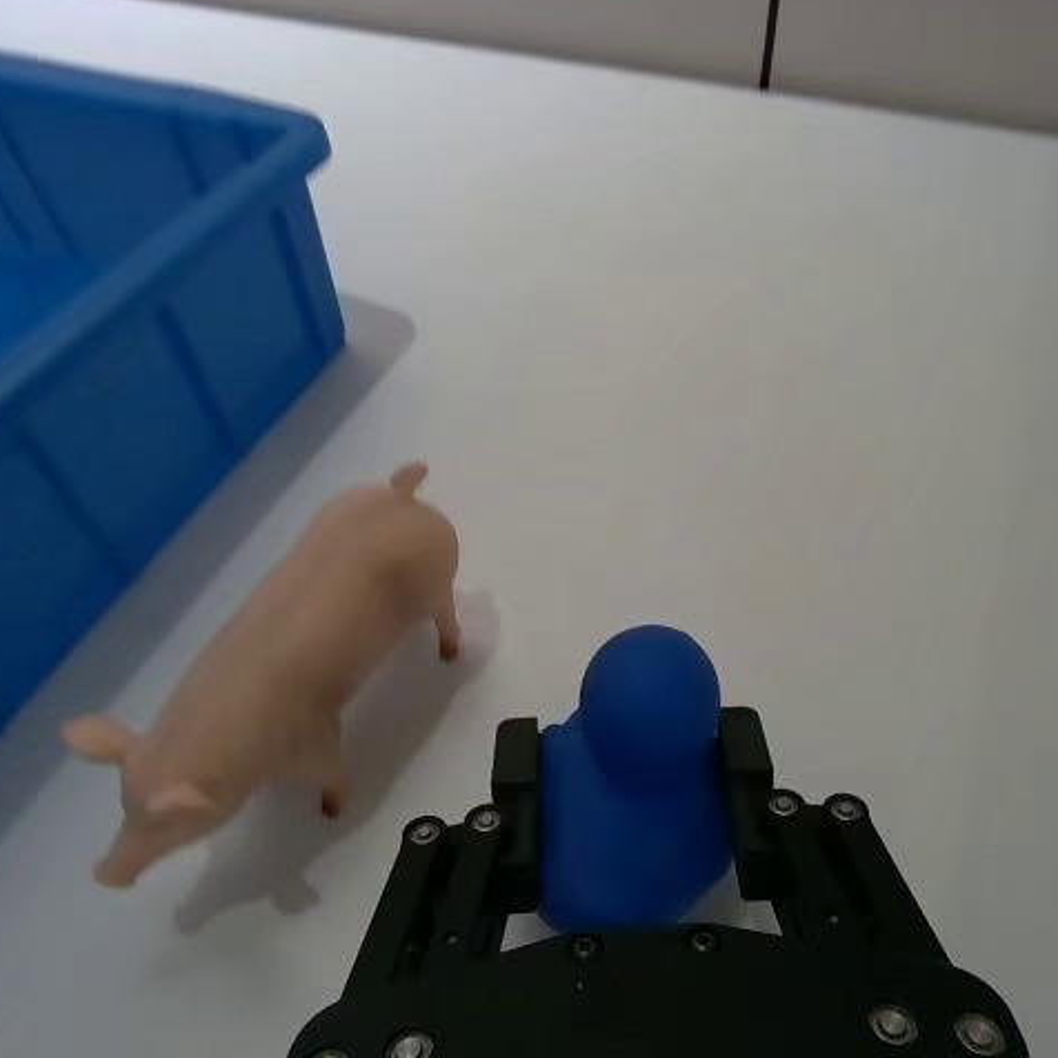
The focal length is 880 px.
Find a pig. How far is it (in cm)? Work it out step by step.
Pixel: (292, 665)
Endpoints: (107, 849), (458, 552)
Size in the image = √((458 - 107)² + (849 - 552)²) = 460 px
Actual size ≈ 8.6 cm
Depth = focal length × actual size / size in the image = 880 × 8.6 / 460 = 16.5 cm
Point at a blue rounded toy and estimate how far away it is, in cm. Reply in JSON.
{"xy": [645, 699], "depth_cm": 15.7}
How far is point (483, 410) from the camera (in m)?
0.271
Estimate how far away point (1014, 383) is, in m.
0.276
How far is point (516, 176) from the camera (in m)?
0.360
